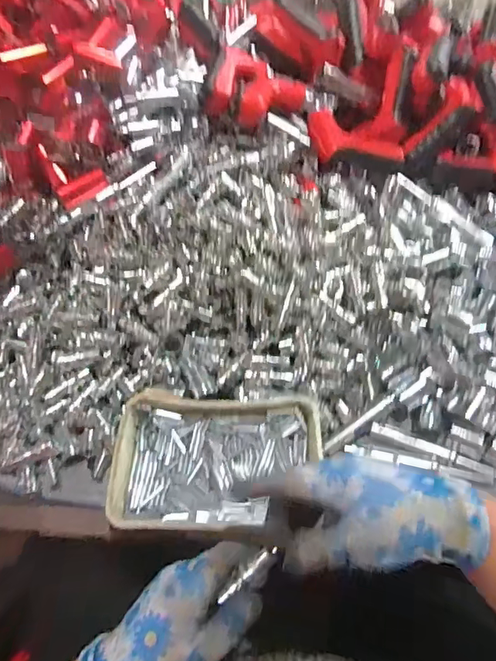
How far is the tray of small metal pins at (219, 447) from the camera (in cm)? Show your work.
Edge pixels: (111, 457), (322, 456)
Real size ≈ 21.5 cm
Size in pixels = √((322 − 111)² + (457 − 456)²) = 211 px
Focal length ≈ 490 px
Depth = focal length × real size ÷ size in pixels = 490 × 21.5 ÷ 211 = 49.9 cm
